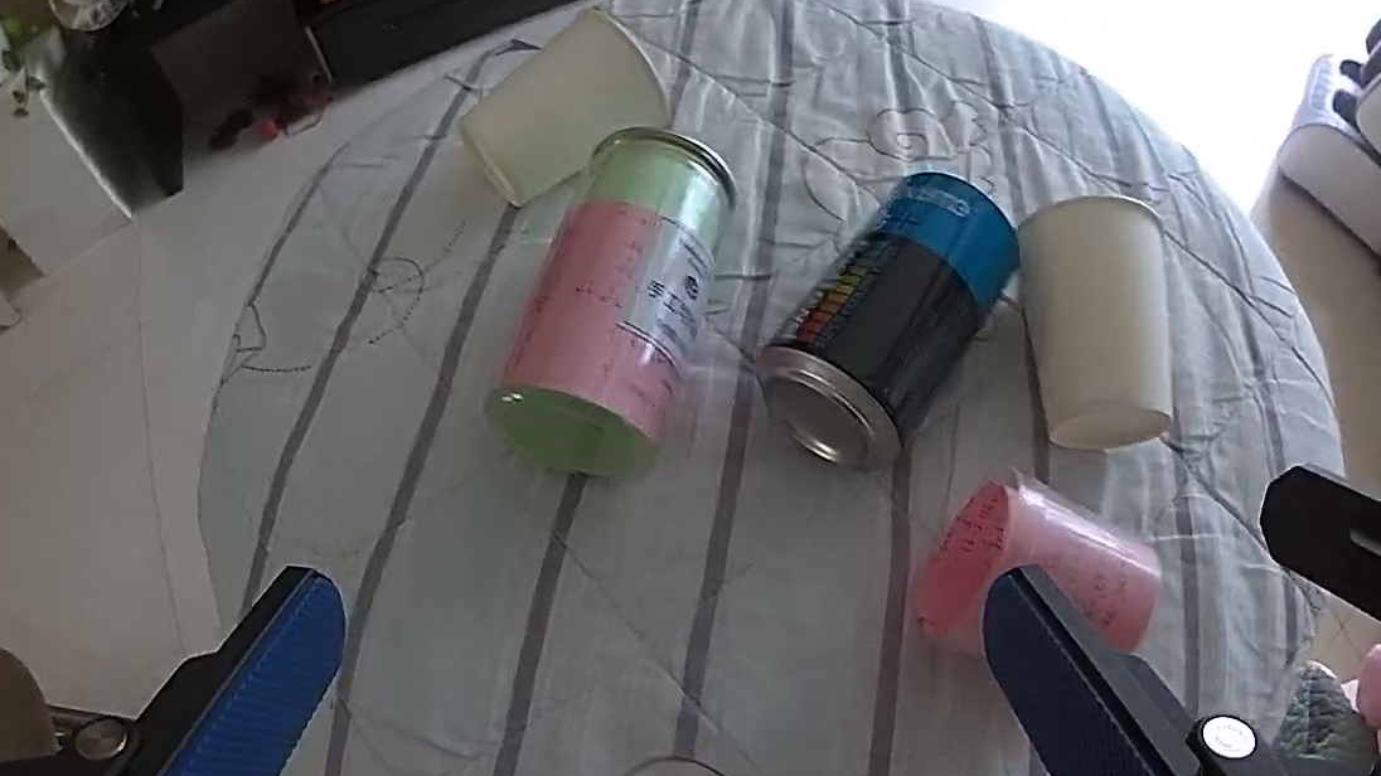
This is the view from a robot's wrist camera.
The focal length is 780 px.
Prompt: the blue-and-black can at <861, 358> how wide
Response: roughly 0.059 meters

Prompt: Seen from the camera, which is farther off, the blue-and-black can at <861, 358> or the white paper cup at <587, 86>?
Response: the white paper cup

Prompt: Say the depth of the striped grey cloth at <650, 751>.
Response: roughly 0.244 meters

